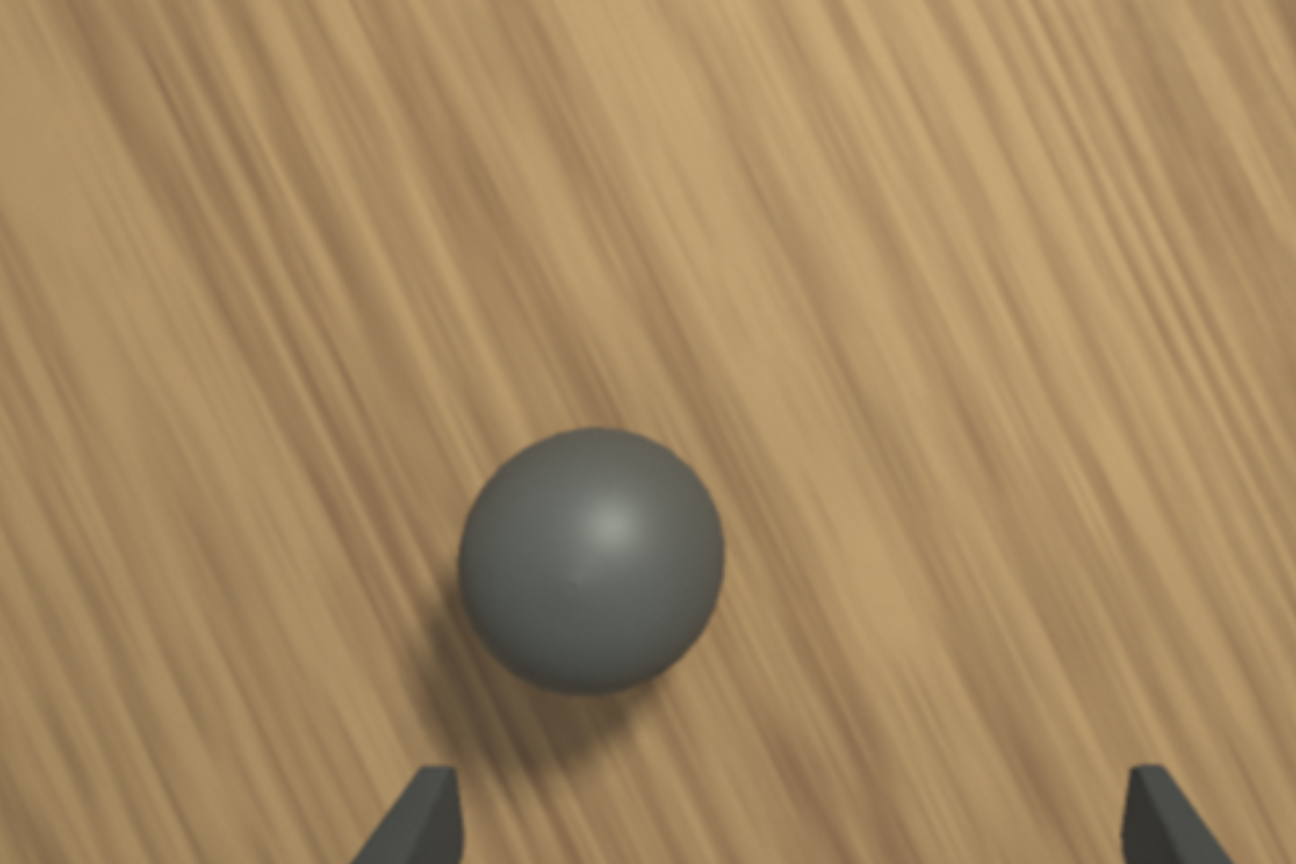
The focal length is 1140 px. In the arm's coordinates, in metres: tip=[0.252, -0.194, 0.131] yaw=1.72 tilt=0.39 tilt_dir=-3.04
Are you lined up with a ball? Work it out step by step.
Ball: at (591, 562)
Where the gripper would land: (784, 543)
Gap right in the picture ≈ -0.037 m
Gap up in the picture ≈ 0.008 m
Picture right, in the arm's axes = (cos(yaw), sin(yaw)) = (cos(1.72), sin(1.72)) = (-0.149, 0.989)
Picture up, in the arm's axes = (-sin(yaw), cos(yaw)) = (-0.989, -0.149)
Move = gap right × picture right + gap up × picture up = -0.037 × (-0.149, 0.989) + 0.008 × (-0.989, -0.149) = (-0.002, -0.038) m
New position = tip + move = (0.252, -0.194) + (-0.002, -0.038) = (0.250, -0.232) m
Length of the move = √((-0.002)² + (-0.038)²) = 0.038 m
Lined up (within 0.02 m)? 0.038 ≥ 0.02, so no
